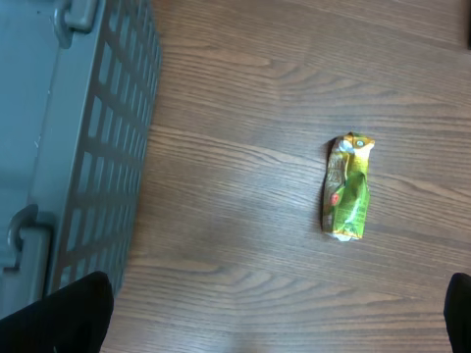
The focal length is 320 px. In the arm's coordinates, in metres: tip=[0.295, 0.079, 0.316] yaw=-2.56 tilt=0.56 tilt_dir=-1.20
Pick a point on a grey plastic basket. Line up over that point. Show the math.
Grey plastic basket: at (58, 83)
Spot straight below the gripper: (241, 224)
Offset right in the picture ≈ -0.109 m
Offset up in the picture ≈ 0.091 m
Picture right, in the arm's axes = (cos(yaw), sin(yaw)) = (cos(-2.56), sin(-2.56)) = (-0.836, -0.549)
Picture up, in the arm's axes = (-sin(yaw), cos(yaw)) = (0.549, -0.836)
Move = offset right × picture right + offset up × picture up = -0.109 × (-0.836, -0.549) + 0.091 × (0.549, -0.836) = (0.141, -0.016) m
Goal = tip + move = (0.295, 0.079) + (0.141, -0.016) = (0.436, 0.063) m
Distance to move = √(0.141² + (-0.016)²) = 0.142 m
Already lined up (within 0.02 m)? 0.142 ≥ 0.02, so no
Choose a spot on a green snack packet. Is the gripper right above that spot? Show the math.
Green snack packet: at (345, 187)
Spot straight below the gripper: (241, 224)
Offset right in the picture ≈ 0.126 m
Offset up in the picture ≈ 0.046 m
Picture right, in the arm's axes = (cos(yaw), sin(yaw)) = (cos(-2.56), sin(-2.56)) = (-0.836, -0.549)
Picture up, in the arm's axes = (-sin(yaw), cos(yaw)) = (0.549, -0.836)
Move = offset right × picture right + offset up × picture up = 0.126 × (-0.836, -0.549) + 0.046 × (0.549, -0.836) = (-0.080, -0.108) m
Goal = tip + move = (0.295, 0.079) + (-0.080, -0.108) = (0.215, -0.029) m
Distance to move = √((-0.080)² + (-0.108)²) = 0.134 m
Lined up (within 0.02 m)? 0.134 ≥ 0.02, so no
